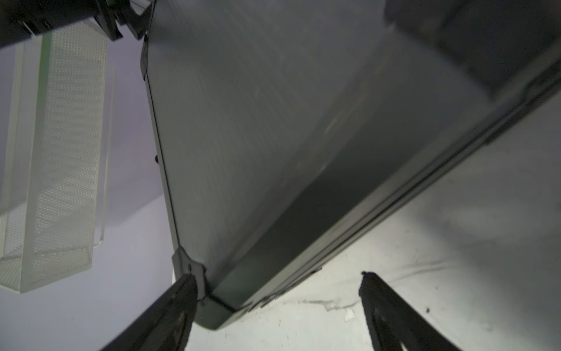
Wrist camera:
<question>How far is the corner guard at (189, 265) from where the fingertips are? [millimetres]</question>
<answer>56</answer>
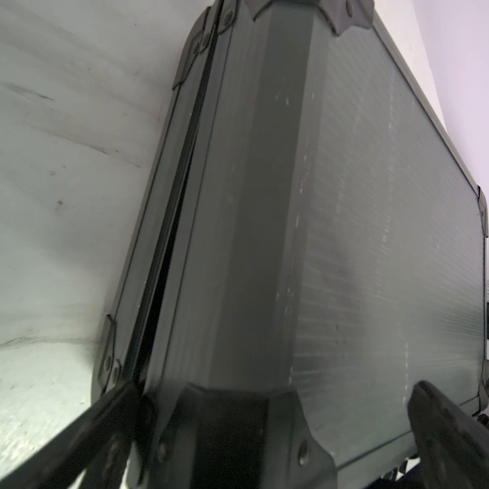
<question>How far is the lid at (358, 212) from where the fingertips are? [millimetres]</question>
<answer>82</answer>
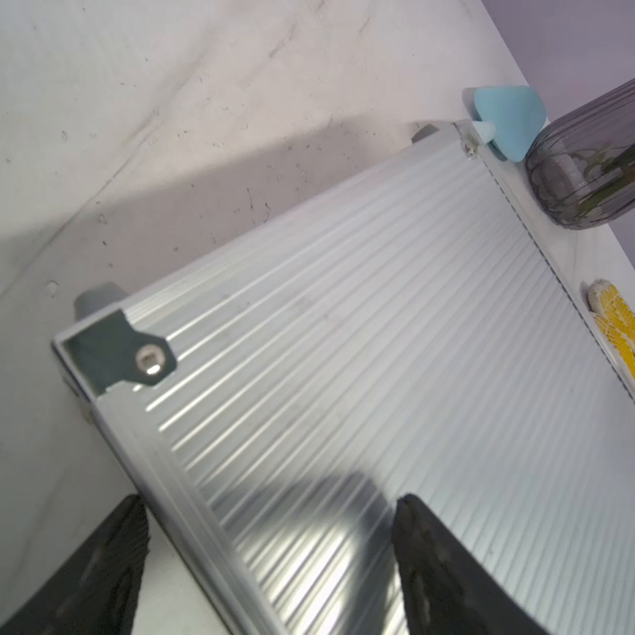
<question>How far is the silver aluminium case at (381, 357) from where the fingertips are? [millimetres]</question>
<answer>53</answer>
